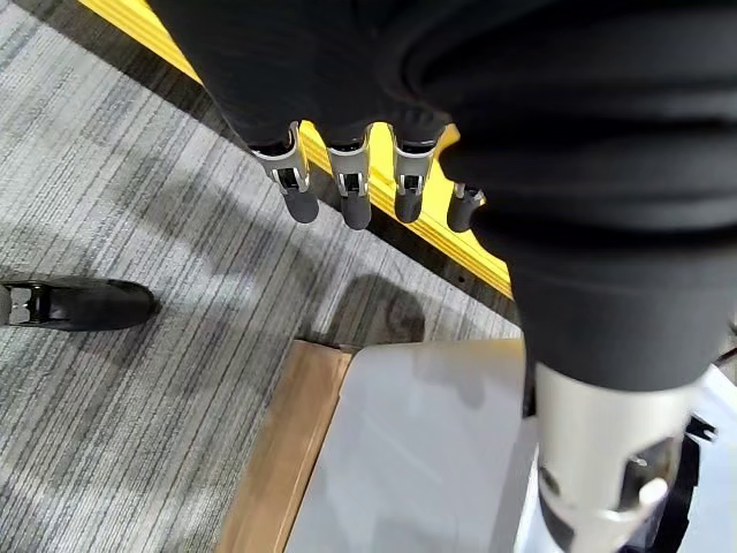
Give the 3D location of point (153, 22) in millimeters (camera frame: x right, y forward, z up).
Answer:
(-200, 319, 247)

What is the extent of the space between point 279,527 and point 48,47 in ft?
2.113

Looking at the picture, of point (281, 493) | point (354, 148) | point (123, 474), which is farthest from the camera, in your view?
point (123, 474)

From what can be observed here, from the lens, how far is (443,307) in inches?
29.77

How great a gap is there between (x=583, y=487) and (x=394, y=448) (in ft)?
0.747

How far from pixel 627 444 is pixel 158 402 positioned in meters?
0.548

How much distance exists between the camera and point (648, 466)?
0.069 m

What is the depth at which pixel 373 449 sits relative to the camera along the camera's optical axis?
0.309m

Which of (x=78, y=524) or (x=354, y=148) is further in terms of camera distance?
(x=78, y=524)

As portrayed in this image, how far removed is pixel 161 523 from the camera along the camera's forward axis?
48.0 centimetres

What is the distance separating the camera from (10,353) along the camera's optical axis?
41.4 centimetres

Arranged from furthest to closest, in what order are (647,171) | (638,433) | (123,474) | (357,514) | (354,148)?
1. (123,474)
2. (357,514)
3. (354,148)
4. (638,433)
5. (647,171)

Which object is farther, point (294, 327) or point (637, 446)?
point (294, 327)

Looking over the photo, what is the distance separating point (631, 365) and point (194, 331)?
538 millimetres

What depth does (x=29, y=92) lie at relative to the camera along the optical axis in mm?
435

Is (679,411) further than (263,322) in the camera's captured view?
No

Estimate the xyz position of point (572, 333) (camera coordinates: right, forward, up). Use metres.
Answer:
(0.033, 0.061, -0.006)

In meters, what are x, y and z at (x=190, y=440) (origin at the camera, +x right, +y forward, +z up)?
(-0.258, 0.498, -0.197)

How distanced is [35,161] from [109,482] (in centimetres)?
40.8

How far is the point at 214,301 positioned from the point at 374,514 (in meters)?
0.374

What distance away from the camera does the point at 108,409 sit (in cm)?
45.7

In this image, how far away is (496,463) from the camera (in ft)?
0.678

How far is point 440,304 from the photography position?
752mm
